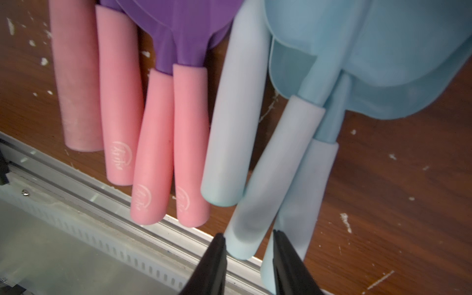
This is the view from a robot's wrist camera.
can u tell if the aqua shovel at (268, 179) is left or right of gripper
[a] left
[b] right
b
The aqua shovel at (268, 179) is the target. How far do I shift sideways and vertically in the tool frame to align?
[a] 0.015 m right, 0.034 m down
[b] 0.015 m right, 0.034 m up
b
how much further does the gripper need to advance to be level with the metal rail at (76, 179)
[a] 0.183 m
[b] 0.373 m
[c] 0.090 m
c
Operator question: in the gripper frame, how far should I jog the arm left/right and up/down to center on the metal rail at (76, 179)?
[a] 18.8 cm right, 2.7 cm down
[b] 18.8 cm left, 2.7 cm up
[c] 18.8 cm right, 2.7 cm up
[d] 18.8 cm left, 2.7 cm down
d
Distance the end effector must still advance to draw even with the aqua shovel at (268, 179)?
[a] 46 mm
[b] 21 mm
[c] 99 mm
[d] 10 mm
d
